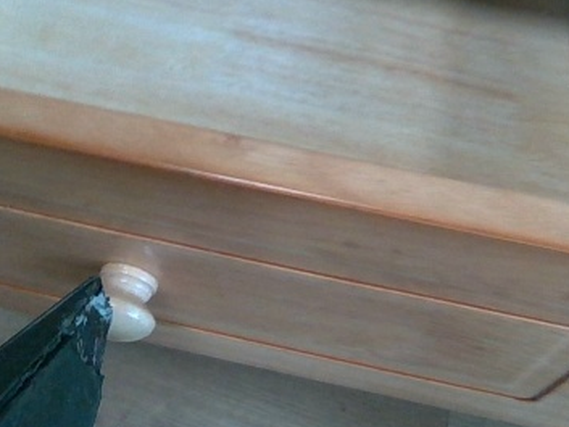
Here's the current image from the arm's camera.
Taken left-right from the claw, the knob is located 6 cm left.
Measured at the fingertips, my distance to the drawer @ (355,70) is 22 cm.
Measured along the approach axis, the fingertips are short of the knob by 7 cm.
